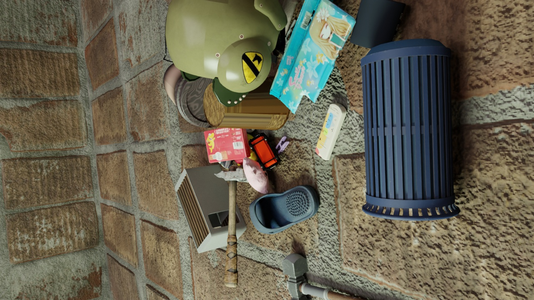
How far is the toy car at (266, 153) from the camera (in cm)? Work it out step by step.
Opposite edges: (254, 136), (274, 166)
Physical size ≈ 9.0 cm
Size in the image = √((274 - 254)² + (166 - 136)²) = 36 px
Focal length ≈ 380 px
Depth = focal length × physical size / size in the image = 380 × 9.0 / 36 = 95.0 cm
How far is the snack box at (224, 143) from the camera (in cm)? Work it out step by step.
Opposite edges: (206, 145), (249, 146)
Physical size ≈ 11.4 cm
Size in the image = √((249 - 206)² + (146 - 145)²) = 43 px
Depth = focal length × physical size / size in the image = 380 × 11.4 / 43 = 100.7 cm
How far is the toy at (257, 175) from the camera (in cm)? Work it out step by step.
Opposite edges: (243, 159), (268, 192)
Physical size ≈ 10.4 cm
Size in the image = √((268 - 243)² + (192 - 159)²) = 41 px
Depth = focal length × physical size / size in the image = 380 × 10.4 / 41 = 96.4 cm
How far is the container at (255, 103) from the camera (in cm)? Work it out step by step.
Opposite edges: (203, 110), (289, 110)
Physical size ≈ 20.1 cm
Size in the image = 289 - 203 = 86 px
Depth = focal length × physical size / size in the image = 380 × 20.1 / 86 = 88.8 cm
